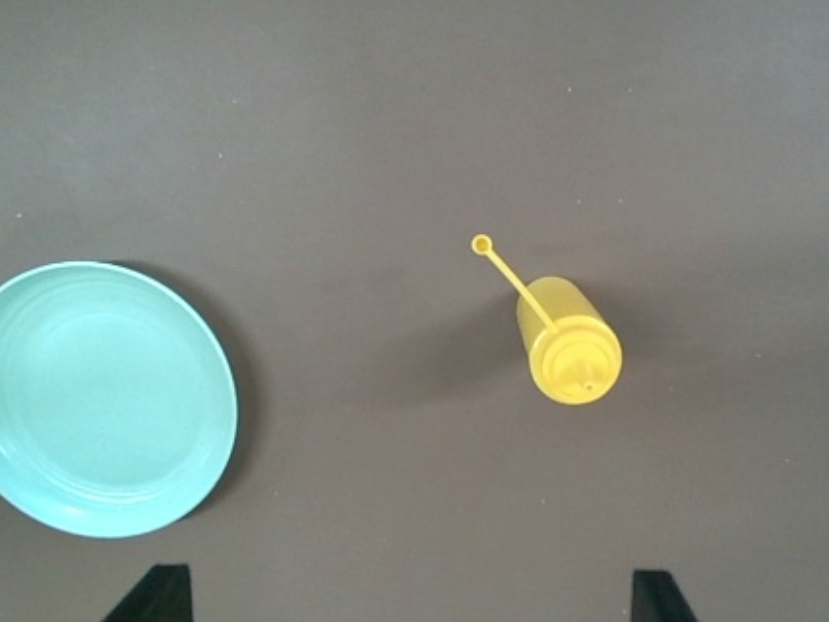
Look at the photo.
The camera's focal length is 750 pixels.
Please estimate how far the yellow squeeze bottle located at column 572, row 347 lies ahead of the gripper tips along its pointing axis.
(A) 215mm
(B) 121mm
(A)
Which way is the yellow squeeze bottle located at column 572, row 347 from the fingertips, left or right, and how far?
(A) left: 65mm
(B) right: 65mm
(B)
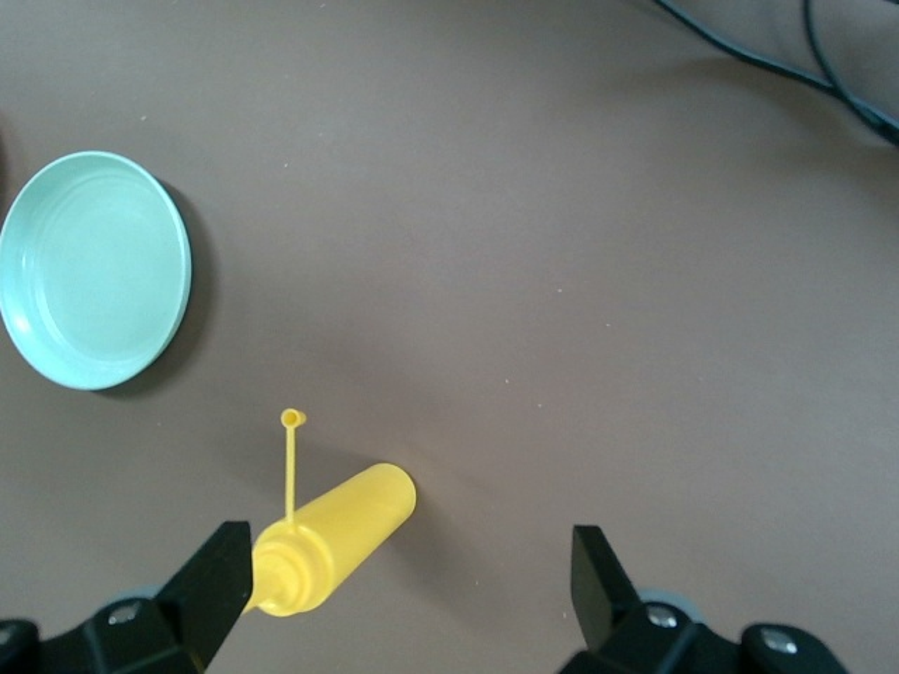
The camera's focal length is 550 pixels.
Please estimate how far the yellow squeeze bottle located at column 335, row 542 lies ahead of the gripper tips along its pointing axis.
(A) 114mm
(B) 218mm
(C) 31mm
(D) 60mm
(A)
Which way is the yellow squeeze bottle located at column 335, row 542 from the fingertips, left or right, and how far?
(A) left: 50mm
(B) right: 50mm
(A)
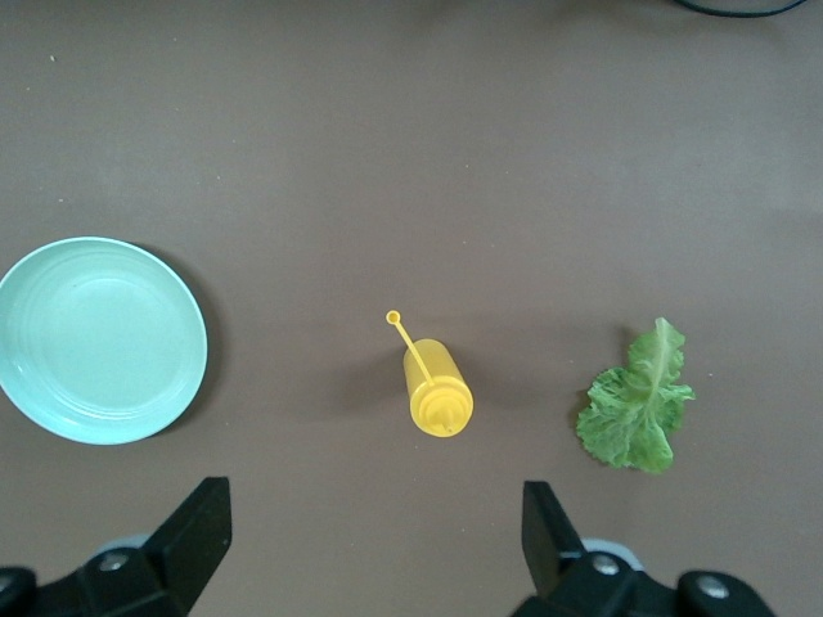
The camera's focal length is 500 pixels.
Please estimate how far the yellow squeeze bottle lies ahead of the gripper tips along its pointing axis.
(A) 197mm
(B) 322mm
(A)
Which way is the yellow squeeze bottle from the fingertips, left or right, and how far?
(A) left: 29mm
(B) right: 29mm
(B)
